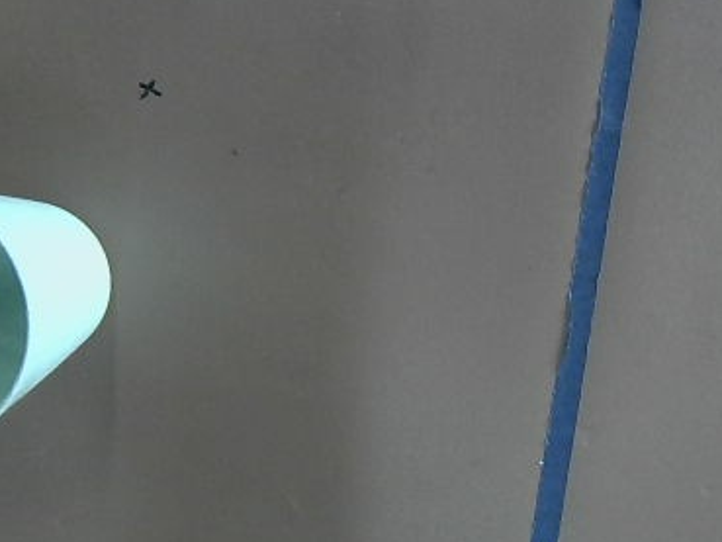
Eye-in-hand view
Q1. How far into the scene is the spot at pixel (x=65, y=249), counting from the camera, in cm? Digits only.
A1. 30.4

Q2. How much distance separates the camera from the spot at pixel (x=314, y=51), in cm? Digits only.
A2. 32.2

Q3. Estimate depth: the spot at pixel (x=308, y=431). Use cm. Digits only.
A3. 34.0

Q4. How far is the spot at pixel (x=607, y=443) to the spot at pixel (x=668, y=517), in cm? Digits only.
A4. 3.6

